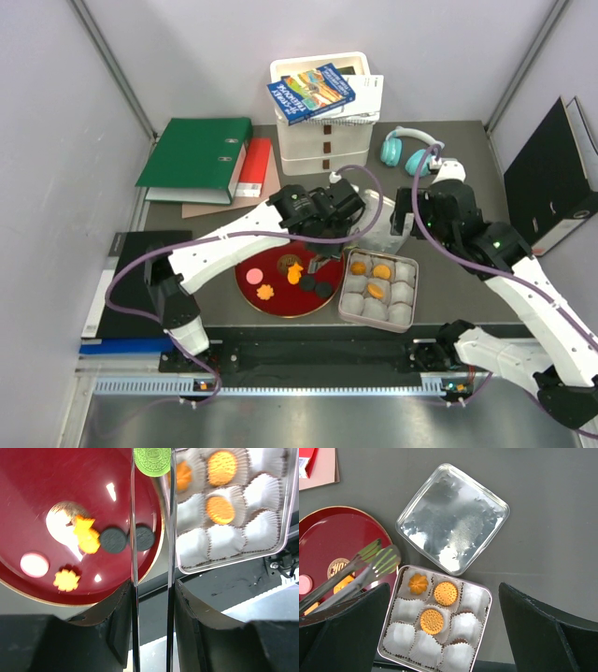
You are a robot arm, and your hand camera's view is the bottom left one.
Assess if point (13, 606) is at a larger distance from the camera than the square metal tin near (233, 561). yes
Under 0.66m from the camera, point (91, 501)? yes
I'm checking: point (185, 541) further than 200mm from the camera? yes
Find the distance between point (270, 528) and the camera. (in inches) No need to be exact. Somewhere near 12in.
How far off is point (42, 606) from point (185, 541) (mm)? roughly 312mm
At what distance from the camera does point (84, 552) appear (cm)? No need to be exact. Around 32cm.
